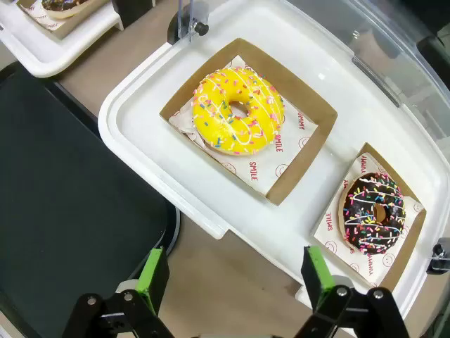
Q: Suppose the planner mirrors the frame horizontally. Which side, right or left, holds the white tray @ (133,130)?
A: right
Q: If the camera had to face away from the white tray @ (133,130), which way would it rotate, left or right?
A: right
